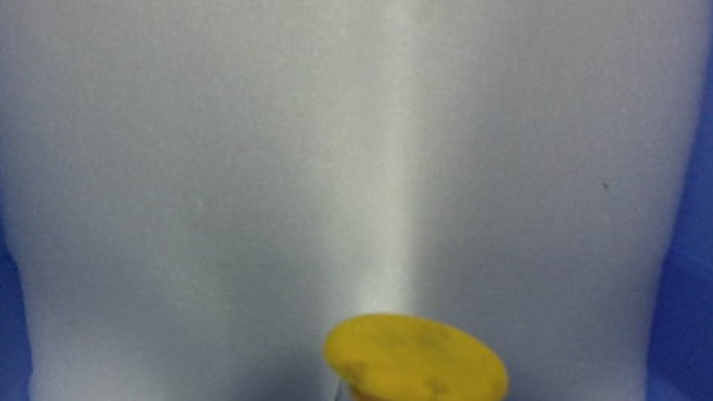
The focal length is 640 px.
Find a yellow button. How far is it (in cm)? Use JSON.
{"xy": [411, 369], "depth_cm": 14.1}
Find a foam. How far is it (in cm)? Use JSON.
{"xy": [258, 145], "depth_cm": 16.0}
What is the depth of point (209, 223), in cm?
16.6
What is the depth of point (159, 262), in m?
0.169
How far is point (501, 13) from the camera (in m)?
0.151
